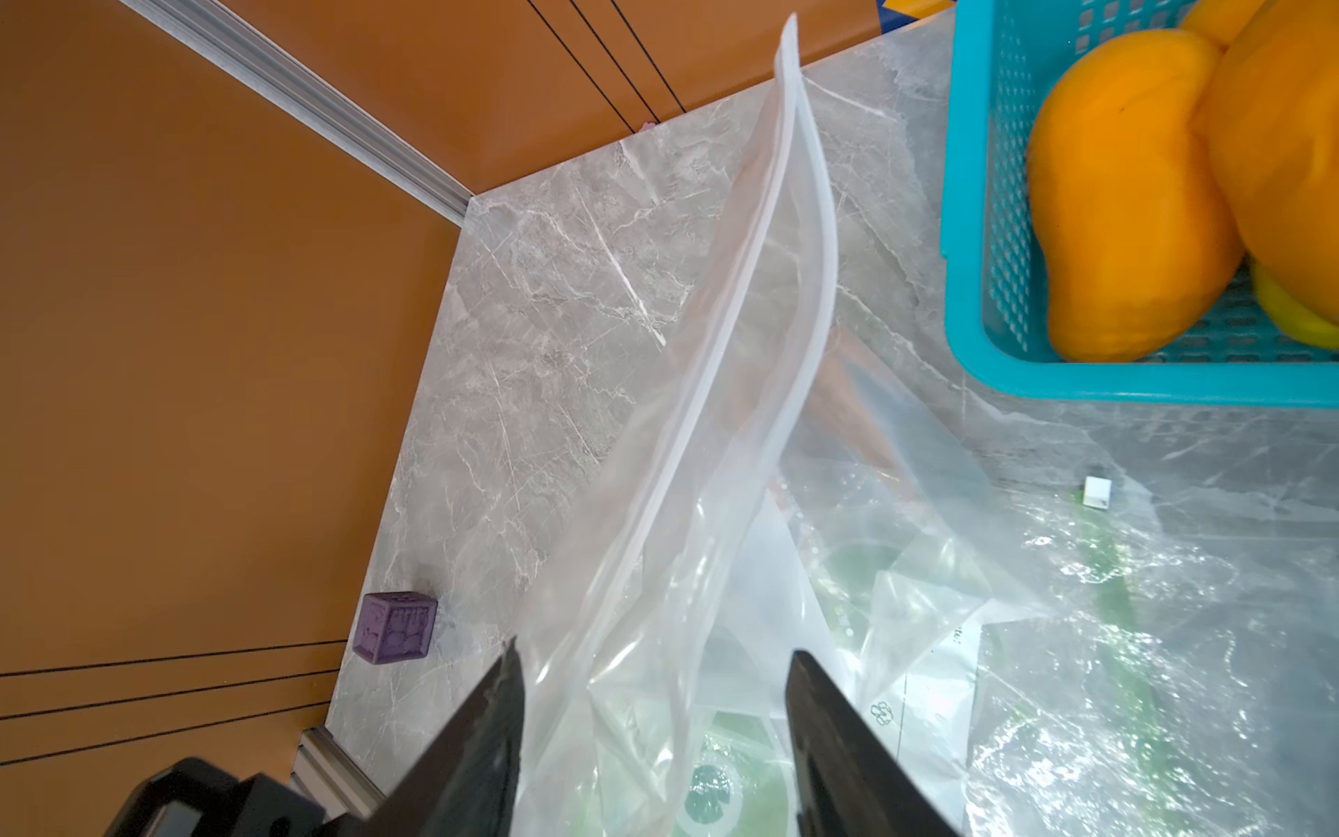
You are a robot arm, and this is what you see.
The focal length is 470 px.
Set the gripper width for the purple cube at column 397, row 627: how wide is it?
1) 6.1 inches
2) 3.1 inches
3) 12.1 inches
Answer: 2
